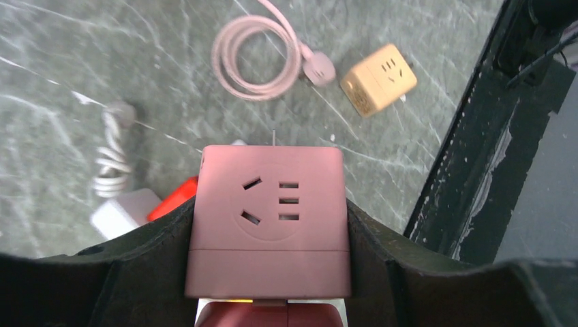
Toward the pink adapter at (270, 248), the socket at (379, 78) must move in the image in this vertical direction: down.
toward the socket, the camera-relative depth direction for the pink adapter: farther
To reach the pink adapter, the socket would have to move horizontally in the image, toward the left.
